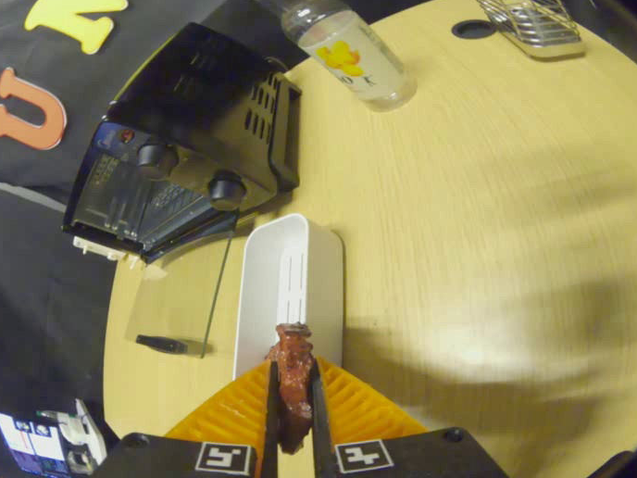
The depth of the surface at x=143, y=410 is 14.9 inches.
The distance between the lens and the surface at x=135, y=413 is 15.9 inches.
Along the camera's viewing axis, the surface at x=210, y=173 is 8.9 inches out.
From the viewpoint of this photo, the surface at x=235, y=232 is 13.1 inches away.
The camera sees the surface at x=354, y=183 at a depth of 9.7 inches.
